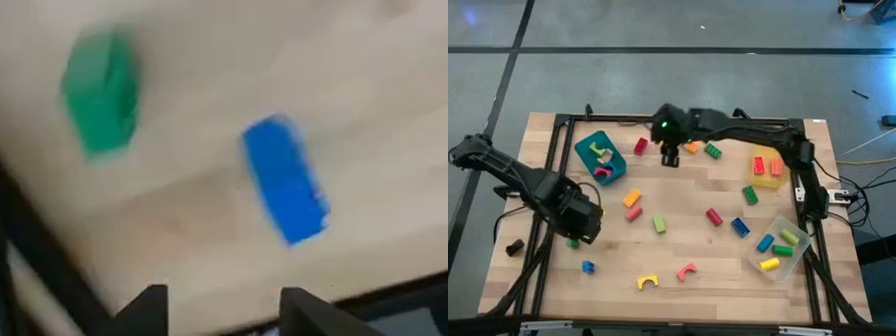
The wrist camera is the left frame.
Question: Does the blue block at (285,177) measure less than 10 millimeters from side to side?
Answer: No

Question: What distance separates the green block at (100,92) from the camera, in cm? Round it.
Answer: 19 centimeters

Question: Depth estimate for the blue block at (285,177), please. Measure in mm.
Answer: 222 millimeters

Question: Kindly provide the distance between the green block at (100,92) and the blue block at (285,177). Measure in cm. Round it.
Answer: 9 centimeters

